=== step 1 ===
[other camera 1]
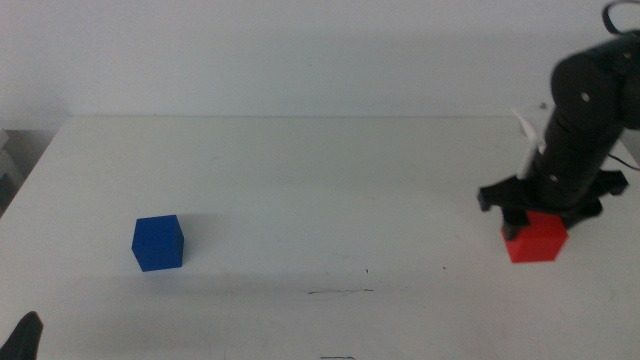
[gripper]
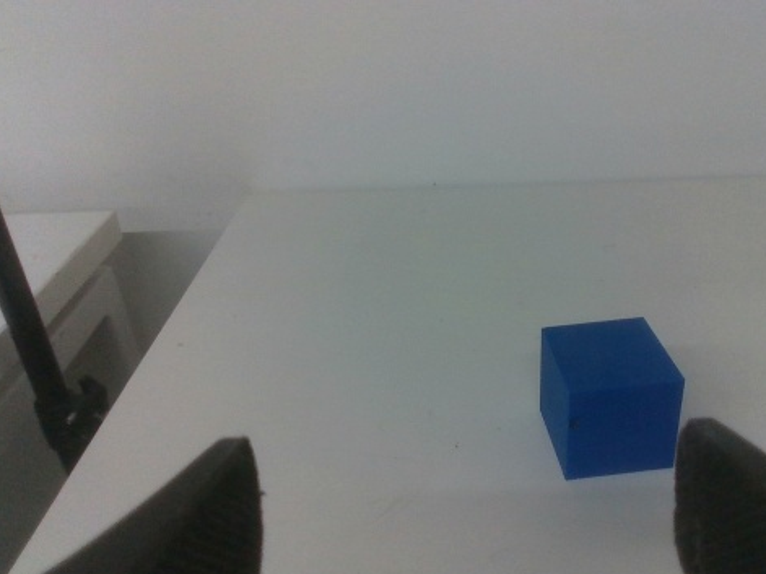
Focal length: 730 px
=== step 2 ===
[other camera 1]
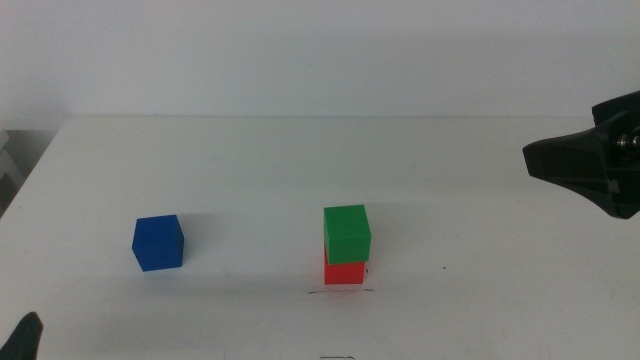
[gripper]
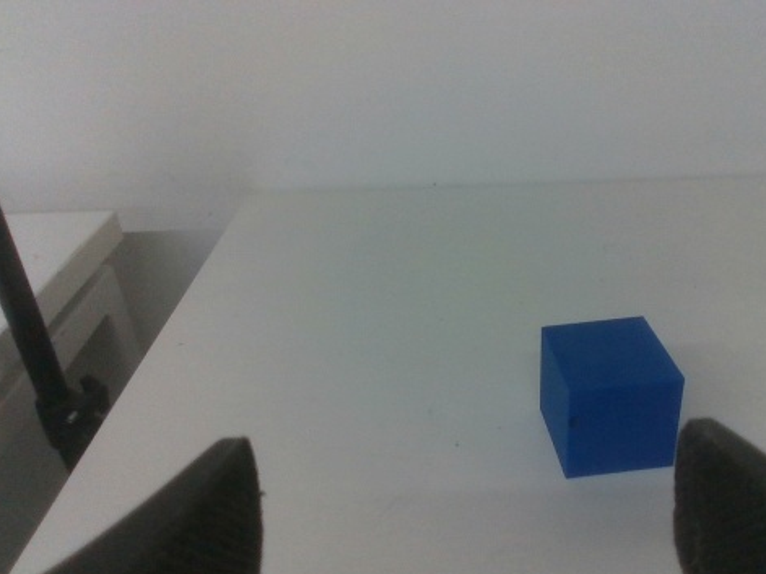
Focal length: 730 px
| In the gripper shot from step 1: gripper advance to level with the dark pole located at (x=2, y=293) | 315 mm. |
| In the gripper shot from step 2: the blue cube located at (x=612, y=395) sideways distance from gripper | Right 64 mm. |
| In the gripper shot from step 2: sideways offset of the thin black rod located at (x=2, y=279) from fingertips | Left 268 mm. |
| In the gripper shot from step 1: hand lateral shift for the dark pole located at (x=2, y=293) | Left 270 mm. |
